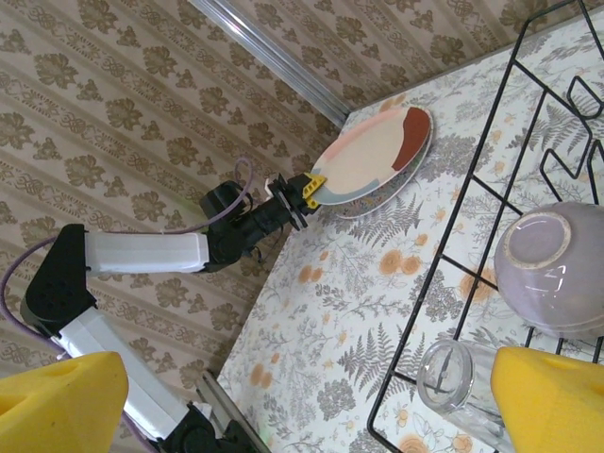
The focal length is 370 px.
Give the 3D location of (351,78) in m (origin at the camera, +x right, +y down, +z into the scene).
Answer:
(0.112, -0.352, 0.876)

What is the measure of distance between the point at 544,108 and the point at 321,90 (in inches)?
23.13

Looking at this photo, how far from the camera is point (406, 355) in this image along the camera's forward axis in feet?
1.441

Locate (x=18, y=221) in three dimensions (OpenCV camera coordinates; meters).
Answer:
(-0.528, -0.009, 0.672)

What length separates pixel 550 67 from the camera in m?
0.486

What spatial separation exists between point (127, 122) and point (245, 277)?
428 mm

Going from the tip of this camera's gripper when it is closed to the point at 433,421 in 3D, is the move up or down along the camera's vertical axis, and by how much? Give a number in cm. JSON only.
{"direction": "down", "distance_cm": 16.3}

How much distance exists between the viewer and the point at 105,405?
3.35 inches

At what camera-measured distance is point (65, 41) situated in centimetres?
70.3

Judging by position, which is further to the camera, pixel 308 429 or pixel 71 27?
pixel 71 27

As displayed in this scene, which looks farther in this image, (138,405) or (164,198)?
(164,198)

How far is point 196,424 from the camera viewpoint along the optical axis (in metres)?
0.503

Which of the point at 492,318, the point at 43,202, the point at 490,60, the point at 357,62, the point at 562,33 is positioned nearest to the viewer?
the point at 492,318

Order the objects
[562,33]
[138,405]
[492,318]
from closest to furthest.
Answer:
1. [492,318]
2. [138,405]
3. [562,33]

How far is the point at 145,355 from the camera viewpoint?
78.2 cm

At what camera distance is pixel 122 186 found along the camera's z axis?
2.481 ft

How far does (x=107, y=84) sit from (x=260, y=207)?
1.350 feet

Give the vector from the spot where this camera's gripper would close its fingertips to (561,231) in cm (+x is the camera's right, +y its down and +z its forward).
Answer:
(19.0, -3.2, 17.9)

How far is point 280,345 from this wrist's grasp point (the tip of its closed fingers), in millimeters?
592

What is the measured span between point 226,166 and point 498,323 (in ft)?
2.183

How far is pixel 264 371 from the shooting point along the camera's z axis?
655 mm

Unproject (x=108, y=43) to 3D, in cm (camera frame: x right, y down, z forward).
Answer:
(-39.8, -36.9, 73.8)

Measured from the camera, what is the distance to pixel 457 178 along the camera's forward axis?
52.0cm

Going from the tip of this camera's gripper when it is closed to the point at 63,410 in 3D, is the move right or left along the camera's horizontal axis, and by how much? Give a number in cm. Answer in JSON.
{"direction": "left", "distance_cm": 4.8}

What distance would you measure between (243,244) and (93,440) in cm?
55.8

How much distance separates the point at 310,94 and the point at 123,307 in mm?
668
